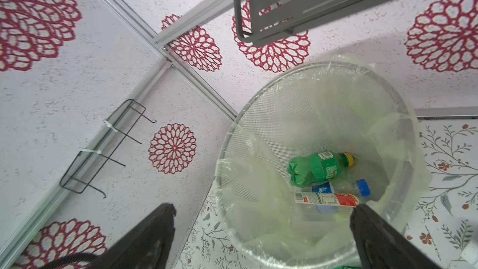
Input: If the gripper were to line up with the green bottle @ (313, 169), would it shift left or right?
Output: right
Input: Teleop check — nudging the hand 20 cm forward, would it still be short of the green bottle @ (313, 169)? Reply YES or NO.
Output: YES.
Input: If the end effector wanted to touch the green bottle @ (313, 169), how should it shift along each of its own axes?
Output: 11.1 cm to the right, 21.8 cm down, 26.6 cm forward.
